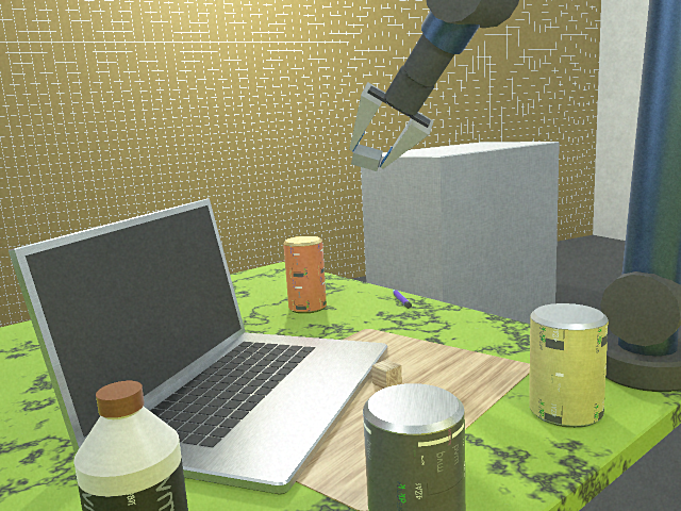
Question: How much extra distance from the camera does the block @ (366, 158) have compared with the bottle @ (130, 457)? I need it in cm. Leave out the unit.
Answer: 51.4

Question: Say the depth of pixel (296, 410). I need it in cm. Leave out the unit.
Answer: 64.5

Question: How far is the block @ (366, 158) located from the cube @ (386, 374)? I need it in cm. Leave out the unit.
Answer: 35.3

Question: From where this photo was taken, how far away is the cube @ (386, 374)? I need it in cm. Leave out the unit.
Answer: 70.2

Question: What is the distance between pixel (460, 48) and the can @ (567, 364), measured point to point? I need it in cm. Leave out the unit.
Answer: 40.8

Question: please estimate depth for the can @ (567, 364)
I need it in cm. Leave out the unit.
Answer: 58.6

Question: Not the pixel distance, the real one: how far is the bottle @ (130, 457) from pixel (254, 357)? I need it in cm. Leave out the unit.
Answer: 40.5

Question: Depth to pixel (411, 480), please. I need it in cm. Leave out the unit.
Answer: 41.3

